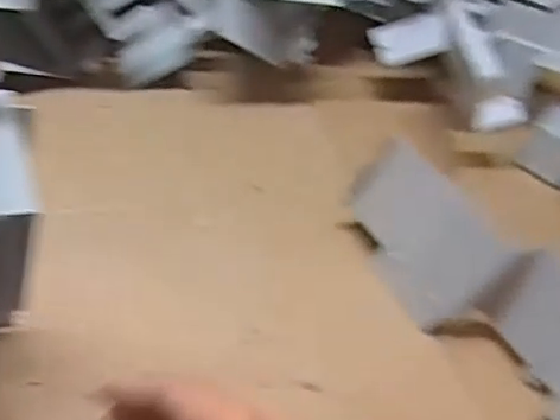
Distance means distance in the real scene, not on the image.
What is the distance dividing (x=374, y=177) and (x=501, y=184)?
197 mm

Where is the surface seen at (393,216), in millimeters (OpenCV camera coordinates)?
(79, 5, 565)

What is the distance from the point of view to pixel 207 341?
19.27 inches

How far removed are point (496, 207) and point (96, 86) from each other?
0.387 m

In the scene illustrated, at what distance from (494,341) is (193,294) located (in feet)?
0.698

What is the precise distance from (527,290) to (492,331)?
1.76 inches

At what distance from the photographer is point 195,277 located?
0.520m

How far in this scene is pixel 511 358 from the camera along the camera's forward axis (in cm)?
54.9

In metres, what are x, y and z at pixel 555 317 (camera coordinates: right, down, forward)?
(0.170, 0.068, 0.515)

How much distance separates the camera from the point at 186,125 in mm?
627

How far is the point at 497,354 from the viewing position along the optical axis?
21.63 inches

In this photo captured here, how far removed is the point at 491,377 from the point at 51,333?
0.297 meters

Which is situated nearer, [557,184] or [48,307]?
[48,307]

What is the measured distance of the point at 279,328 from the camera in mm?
508

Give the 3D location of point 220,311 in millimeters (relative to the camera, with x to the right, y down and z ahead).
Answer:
(-43, 70, 506)

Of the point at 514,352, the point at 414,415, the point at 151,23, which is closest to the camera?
the point at 414,415

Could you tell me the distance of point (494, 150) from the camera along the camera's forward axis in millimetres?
705

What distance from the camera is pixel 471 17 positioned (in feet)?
2.239

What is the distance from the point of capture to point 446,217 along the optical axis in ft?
1.801

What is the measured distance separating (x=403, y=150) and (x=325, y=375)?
0.176m

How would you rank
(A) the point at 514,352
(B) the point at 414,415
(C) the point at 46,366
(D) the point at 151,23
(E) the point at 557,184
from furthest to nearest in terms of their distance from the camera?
(E) the point at 557,184
(D) the point at 151,23
(A) the point at 514,352
(B) the point at 414,415
(C) the point at 46,366

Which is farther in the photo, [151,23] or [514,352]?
[151,23]

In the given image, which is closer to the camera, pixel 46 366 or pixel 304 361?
pixel 46 366
